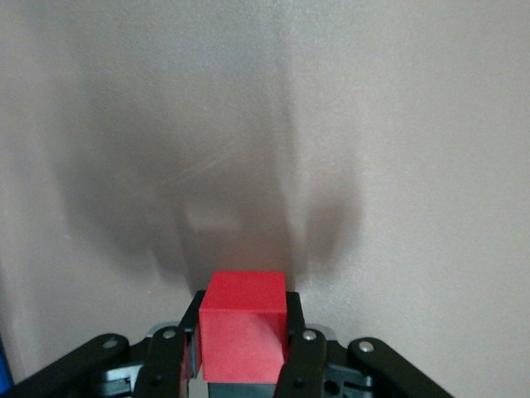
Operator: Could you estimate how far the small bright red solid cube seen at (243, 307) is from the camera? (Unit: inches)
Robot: around 5.2 in
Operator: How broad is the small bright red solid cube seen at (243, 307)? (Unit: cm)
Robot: around 3.5 cm
